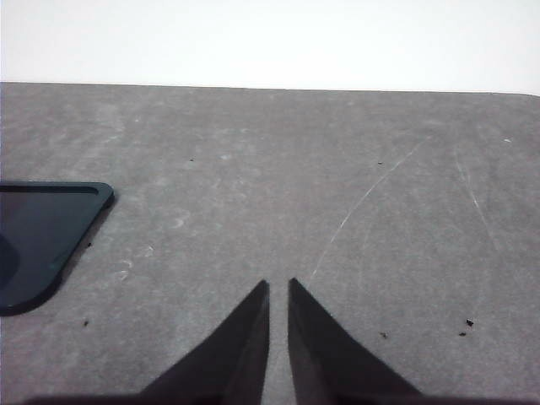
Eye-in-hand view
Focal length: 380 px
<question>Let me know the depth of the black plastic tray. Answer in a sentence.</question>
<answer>From where the picture was taken, the black plastic tray is about 33.3cm away.</answer>
